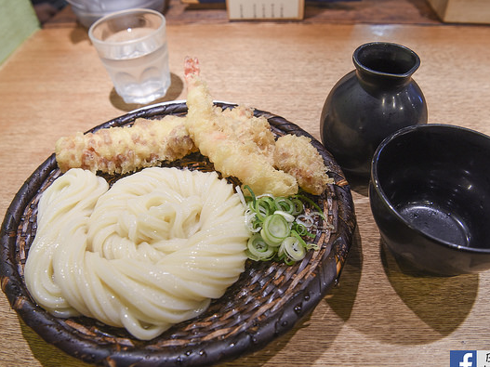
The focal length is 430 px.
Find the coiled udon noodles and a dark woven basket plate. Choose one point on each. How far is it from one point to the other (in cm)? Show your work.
Coiled udon noodles: pixel (136, 247), depth ≈ 31.1 cm
Dark woven basket plate: pixel (226, 314), depth ≈ 28.4 cm
Offset in the image plane ≈ 7.7 cm
Depth offset = 31.1 - 28.4 = 2.7 cm
Distance = sqrt(offset in the image plane^2 + depth offset^2) = sqrt(7.7^2 + 2.7^2) = 8.2 cm
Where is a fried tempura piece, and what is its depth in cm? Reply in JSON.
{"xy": [125, 147], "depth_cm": 37.8}
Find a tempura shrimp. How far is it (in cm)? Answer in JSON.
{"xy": [233, 139], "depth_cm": 35.8}
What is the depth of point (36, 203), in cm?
35.0
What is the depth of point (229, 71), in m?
0.552
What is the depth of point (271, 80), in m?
0.533
